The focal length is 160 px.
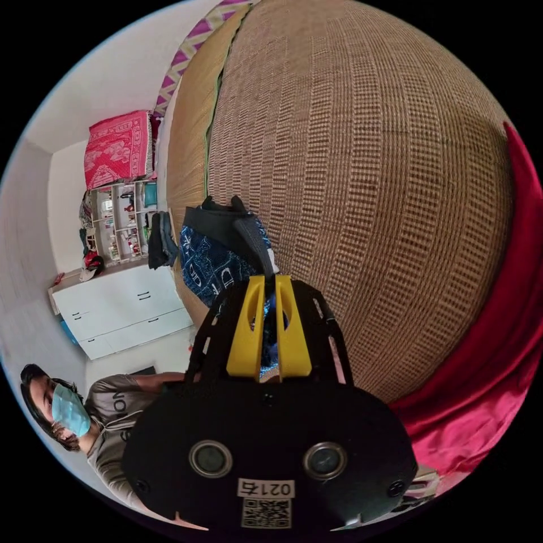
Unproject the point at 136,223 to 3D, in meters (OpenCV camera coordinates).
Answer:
(-2.081, -0.780, 1.782)

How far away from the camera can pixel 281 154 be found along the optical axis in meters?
0.168

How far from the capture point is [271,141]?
172 mm

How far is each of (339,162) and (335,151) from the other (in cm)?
1.3

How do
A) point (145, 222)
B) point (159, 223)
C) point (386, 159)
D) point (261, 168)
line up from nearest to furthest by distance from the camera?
1. point (386, 159)
2. point (261, 168)
3. point (159, 223)
4. point (145, 222)

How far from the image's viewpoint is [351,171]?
11.9 centimetres

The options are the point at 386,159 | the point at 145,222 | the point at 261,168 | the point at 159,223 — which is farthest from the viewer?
the point at 145,222

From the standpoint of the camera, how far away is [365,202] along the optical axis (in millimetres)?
120

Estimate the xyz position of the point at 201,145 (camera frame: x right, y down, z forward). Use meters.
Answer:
(-0.197, -0.353, 0.319)

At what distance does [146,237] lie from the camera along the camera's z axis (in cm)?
203.8

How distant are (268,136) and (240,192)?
105 mm

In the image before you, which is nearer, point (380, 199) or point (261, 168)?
point (380, 199)

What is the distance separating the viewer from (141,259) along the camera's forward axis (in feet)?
6.526

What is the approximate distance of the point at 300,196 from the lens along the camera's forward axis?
0.553 feet

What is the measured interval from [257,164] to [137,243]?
280.9 centimetres

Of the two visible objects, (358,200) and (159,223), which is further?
(159,223)

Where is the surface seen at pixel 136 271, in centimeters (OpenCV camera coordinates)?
(-188.7, -6.2, 170.0)

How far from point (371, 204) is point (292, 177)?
3.88 inches

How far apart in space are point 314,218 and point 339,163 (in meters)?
0.064

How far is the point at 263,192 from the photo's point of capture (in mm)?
208

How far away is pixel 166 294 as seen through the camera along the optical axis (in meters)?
2.078

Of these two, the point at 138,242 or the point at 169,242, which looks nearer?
the point at 169,242

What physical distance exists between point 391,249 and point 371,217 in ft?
0.107
